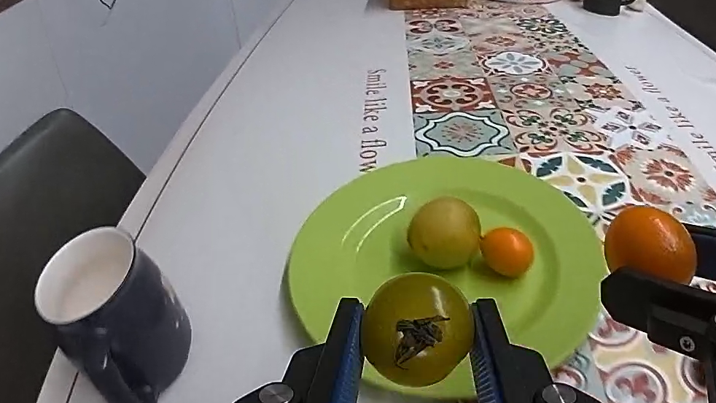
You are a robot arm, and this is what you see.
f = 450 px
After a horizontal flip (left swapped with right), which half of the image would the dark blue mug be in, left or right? right
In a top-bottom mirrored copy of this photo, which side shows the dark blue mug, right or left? left
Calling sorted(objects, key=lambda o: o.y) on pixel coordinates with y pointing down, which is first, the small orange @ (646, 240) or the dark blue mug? the small orange
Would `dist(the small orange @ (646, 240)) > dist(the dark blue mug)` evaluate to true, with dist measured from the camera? no
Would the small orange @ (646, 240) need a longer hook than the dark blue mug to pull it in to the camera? no
